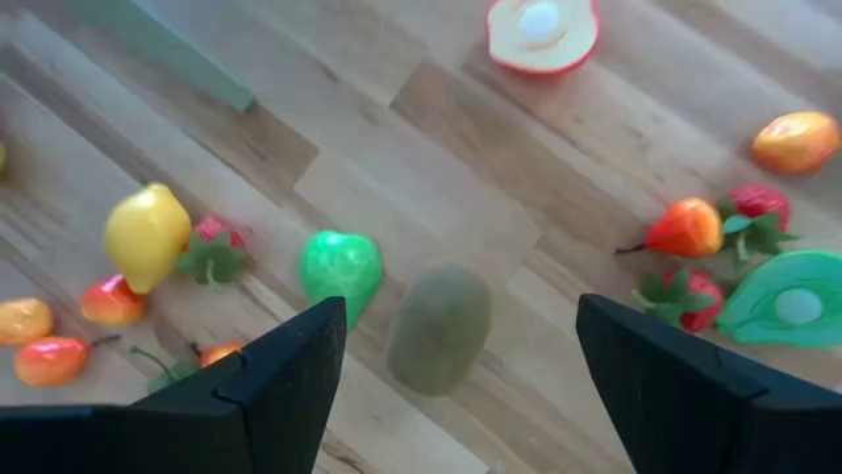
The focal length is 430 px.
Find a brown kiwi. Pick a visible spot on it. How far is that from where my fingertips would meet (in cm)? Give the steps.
Where the fingertips would meet: at (470, 309), depth ≈ 10.9 cm
Brown kiwi: at (442, 327), depth ≈ 20.8 cm
Ahead = object depth − fingertip depth = 20.8 − 10.9 = 9.9 cm
Right of the fingertips ≈ -0.4 cm
Down from the fingertips ≈ 2.5 cm
Distance = √(ahead² + right² + down²) = √(9.9² + (-0.4)² + 2.5²) = 10.2 cm
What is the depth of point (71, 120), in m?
0.281
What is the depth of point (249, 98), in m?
0.263
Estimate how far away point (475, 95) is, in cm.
24.9
